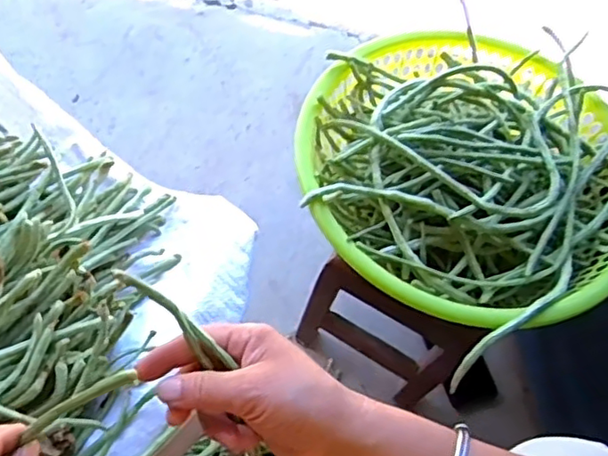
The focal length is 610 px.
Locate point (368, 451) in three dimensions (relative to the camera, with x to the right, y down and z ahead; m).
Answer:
(0.034, 0.122, 0.333)

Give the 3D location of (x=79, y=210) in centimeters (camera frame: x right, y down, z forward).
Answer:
(-19.9, -1.5, 52.9)

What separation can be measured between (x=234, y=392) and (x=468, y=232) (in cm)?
35.6

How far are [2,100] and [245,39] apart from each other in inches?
25.18

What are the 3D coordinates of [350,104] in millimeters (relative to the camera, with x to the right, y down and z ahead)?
(48, -133, 685)

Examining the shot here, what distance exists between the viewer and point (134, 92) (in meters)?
1.082

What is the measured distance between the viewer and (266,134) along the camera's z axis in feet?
3.486

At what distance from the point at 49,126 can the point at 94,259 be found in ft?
0.523

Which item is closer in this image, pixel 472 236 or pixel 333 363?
pixel 472 236

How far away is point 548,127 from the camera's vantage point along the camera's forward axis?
678mm

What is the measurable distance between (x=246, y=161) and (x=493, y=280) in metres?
0.541

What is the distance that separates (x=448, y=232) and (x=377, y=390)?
0.328 m

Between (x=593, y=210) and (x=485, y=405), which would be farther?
(x=485, y=405)

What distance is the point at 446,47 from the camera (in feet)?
2.359

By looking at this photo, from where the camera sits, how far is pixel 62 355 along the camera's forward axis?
1.398 feet

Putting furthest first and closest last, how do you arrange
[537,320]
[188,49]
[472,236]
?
[188,49] > [472,236] > [537,320]

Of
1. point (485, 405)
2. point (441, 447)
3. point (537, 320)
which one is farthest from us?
point (485, 405)

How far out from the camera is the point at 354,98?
2.221ft

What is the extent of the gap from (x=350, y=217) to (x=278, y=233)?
12.66 inches

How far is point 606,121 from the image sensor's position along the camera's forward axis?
2.167 feet

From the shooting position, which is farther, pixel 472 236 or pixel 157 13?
pixel 157 13

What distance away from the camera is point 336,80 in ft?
2.177

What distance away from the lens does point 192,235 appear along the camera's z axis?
549 millimetres
